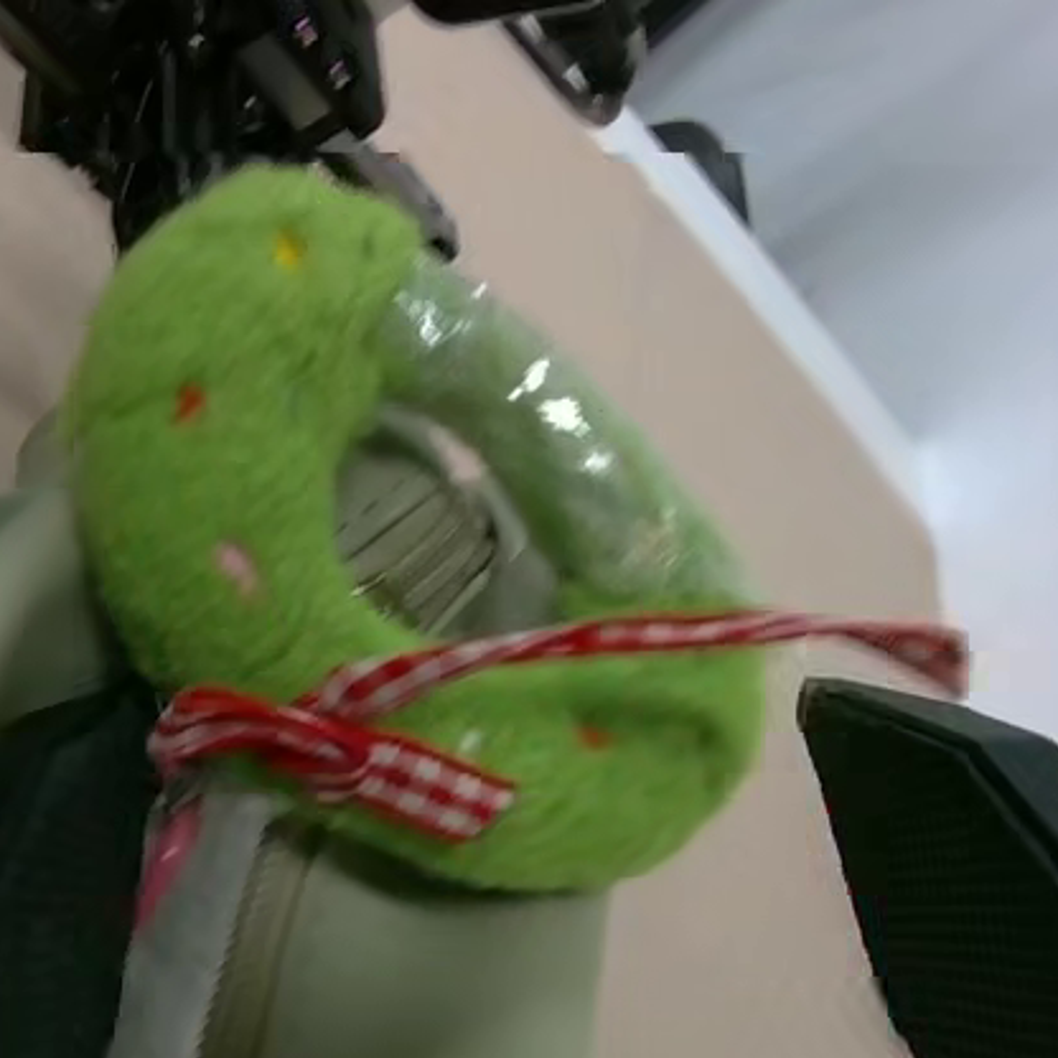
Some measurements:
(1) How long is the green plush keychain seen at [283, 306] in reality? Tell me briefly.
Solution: 8.0 centimeters or so.
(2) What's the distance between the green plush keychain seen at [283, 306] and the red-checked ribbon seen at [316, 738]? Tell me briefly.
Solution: Roughly 4.1 centimeters.
